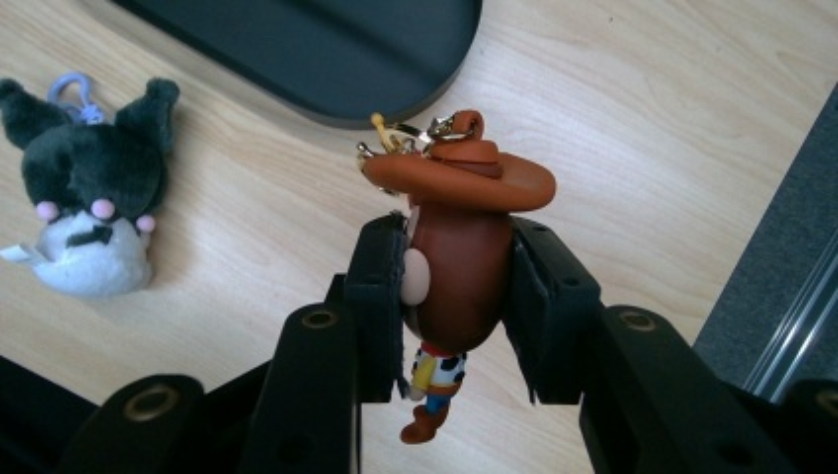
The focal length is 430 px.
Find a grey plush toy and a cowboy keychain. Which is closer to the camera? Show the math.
Grey plush toy: at (93, 164), depth ≈ 23.2 cm
Cowboy keychain: at (469, 182), depth ≈ 7.5 cm
Depths: 7.5 < 23.2
Closer to the camera: cowboy keychain
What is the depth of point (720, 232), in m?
0.29
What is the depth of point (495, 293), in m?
0.09
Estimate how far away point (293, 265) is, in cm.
28.0
